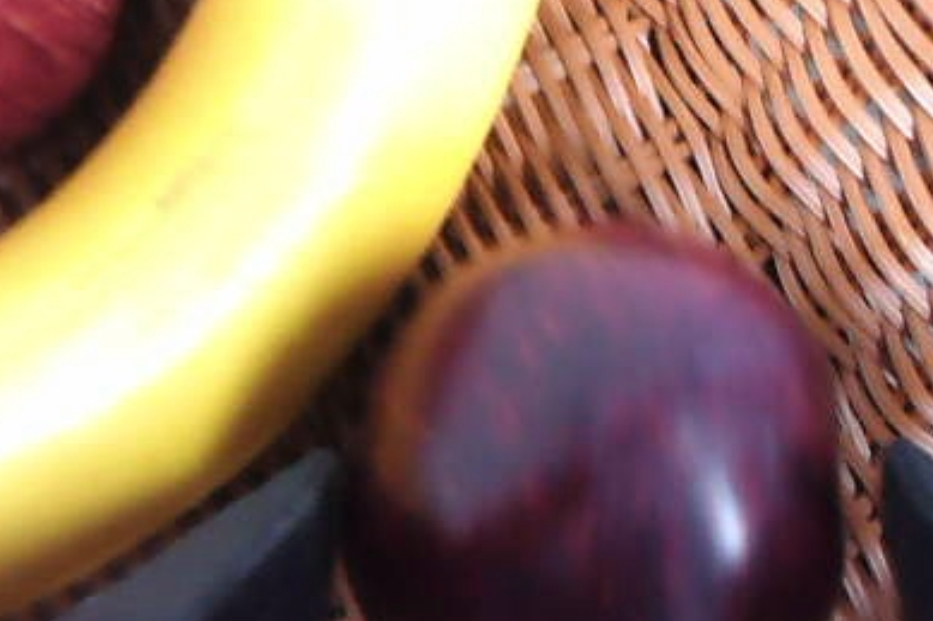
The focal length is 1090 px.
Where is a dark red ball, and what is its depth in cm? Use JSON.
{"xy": [593, 523], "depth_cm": 10.8}
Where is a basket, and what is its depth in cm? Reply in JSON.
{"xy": [814, 56], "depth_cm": 15.9}
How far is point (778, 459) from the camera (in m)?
0.114
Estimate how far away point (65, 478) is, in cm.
12.2
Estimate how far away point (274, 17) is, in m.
0.138
